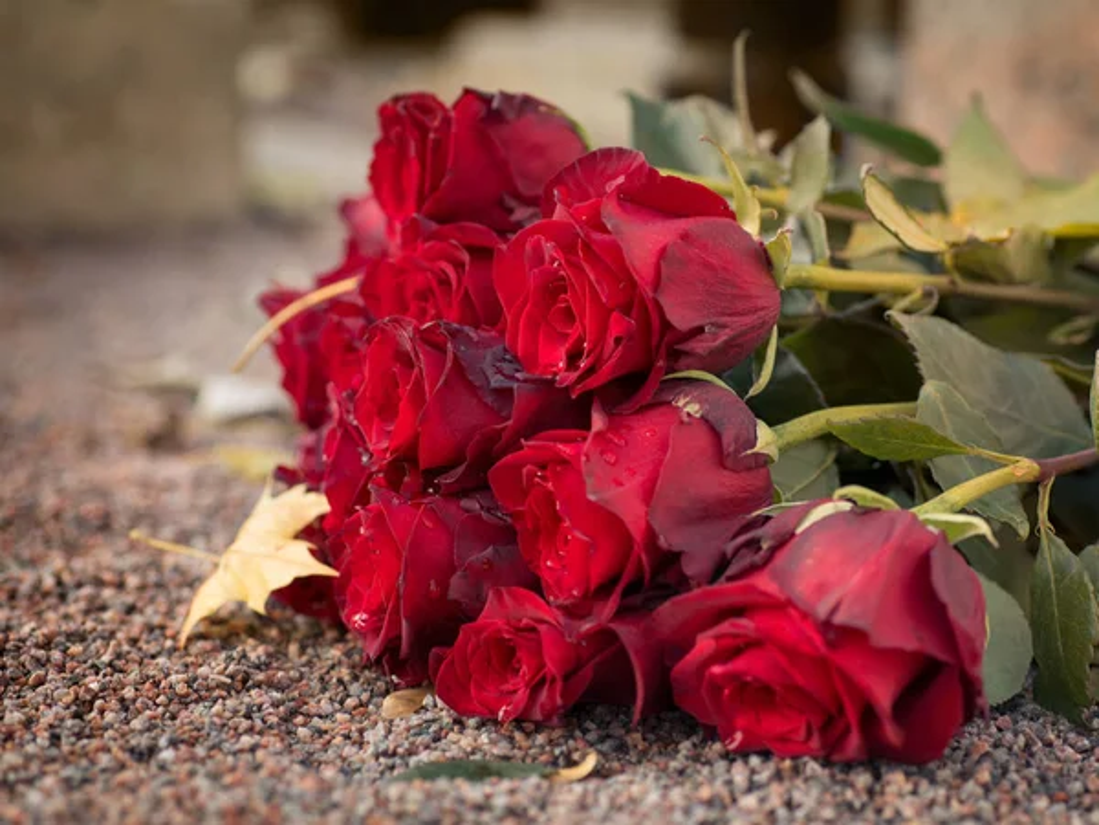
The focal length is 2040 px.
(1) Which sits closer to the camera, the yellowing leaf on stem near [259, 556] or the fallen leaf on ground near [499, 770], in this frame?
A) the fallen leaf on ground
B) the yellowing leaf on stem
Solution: A)
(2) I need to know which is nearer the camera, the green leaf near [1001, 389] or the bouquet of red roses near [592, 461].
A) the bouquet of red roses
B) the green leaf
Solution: A)
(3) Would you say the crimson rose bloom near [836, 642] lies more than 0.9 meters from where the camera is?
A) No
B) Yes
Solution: A)
